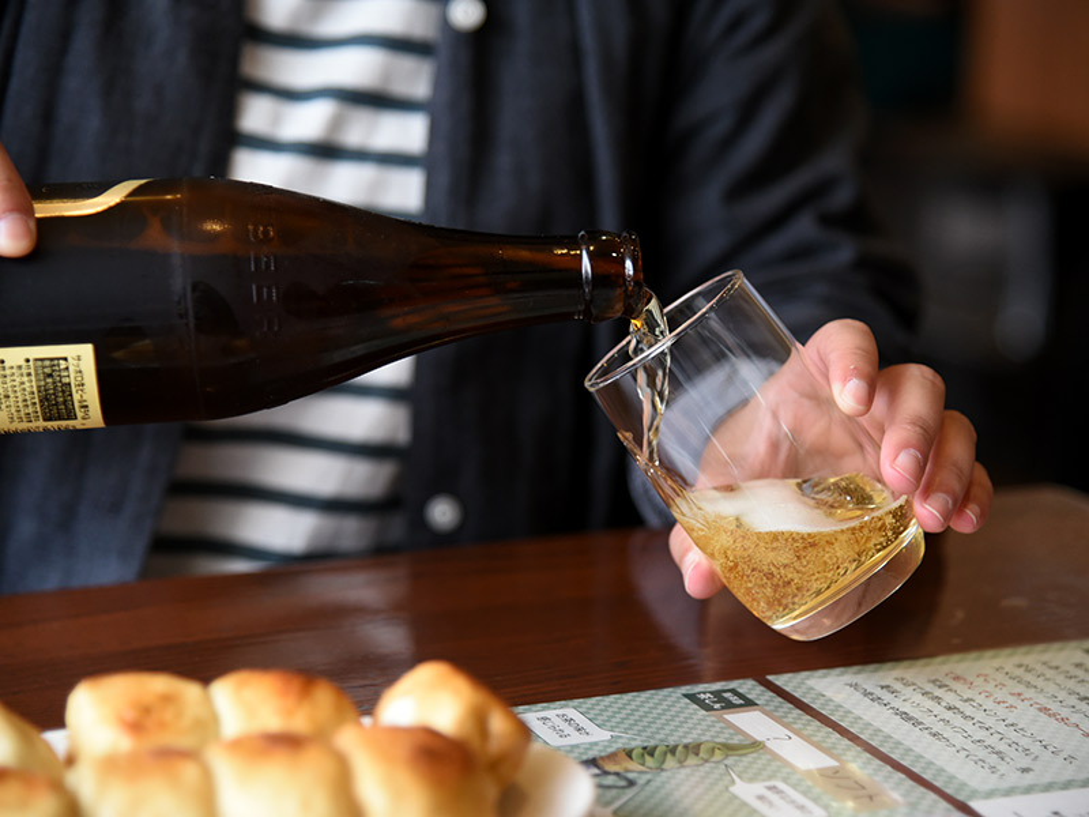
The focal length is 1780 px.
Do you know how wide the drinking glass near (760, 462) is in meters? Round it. About 0.05 m across.
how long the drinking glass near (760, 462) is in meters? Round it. close to 0.10 m
